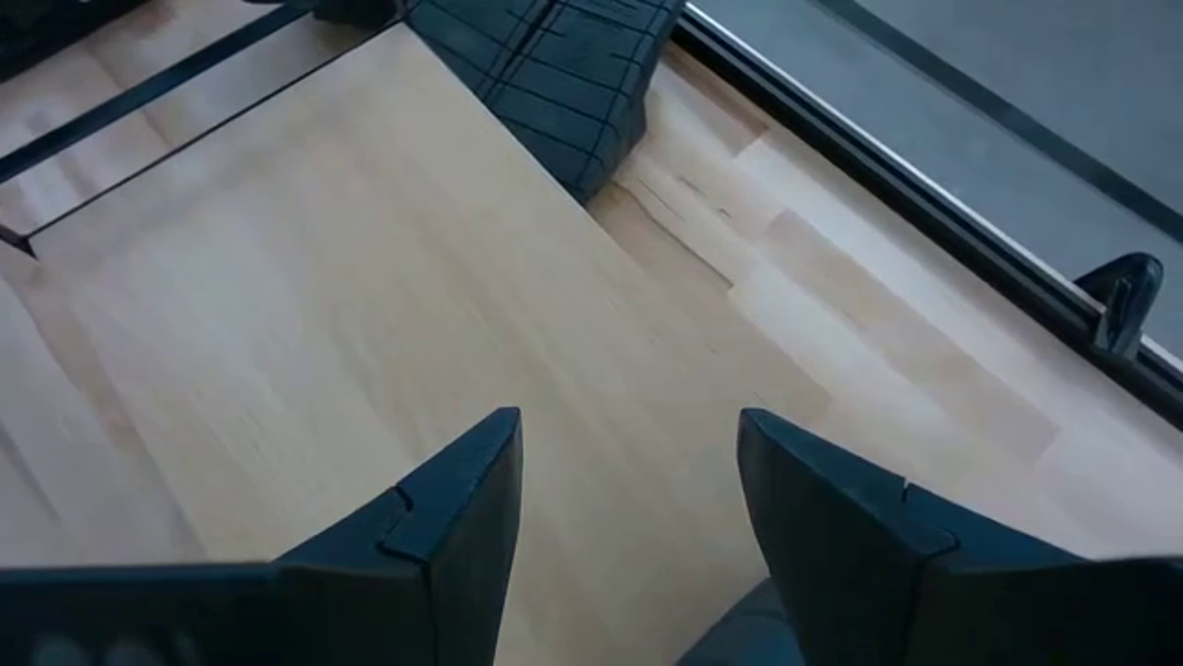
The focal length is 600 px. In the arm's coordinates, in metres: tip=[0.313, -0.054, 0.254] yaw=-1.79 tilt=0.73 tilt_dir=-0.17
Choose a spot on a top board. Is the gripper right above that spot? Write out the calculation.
Top board: pixel (629, 500)
Spot straight below the gripper: (631, 496)
Error right in the image ≈ -0.001 m
Error up in the image ≈ -0.001 m
Image right, in the arm's axes = (cos(yaw), sin(yaw)) = (cos(-1.79), sin(-1.79)) = (-0.217, -0.976)
Image up, in the arm's axes = (-sin(yaw), cos(yaw)) = (0.976, -0.217)
Move = error right * image right + error up * image up = -0.001 * (-0.217, -0.976) + (-0.001) * (0.976, -0.217) = (-0.001, 0.001) m
New position = tip + move = (0.313, -0.054) + (-0.001, 0.001) = (0.312, -0.053) m
Length of the move = sqrt((-0.001)^2 + 0.001^2) = 0.001 m
Lined up (within 0.02 m)? 0.001 < 0.02, so yes
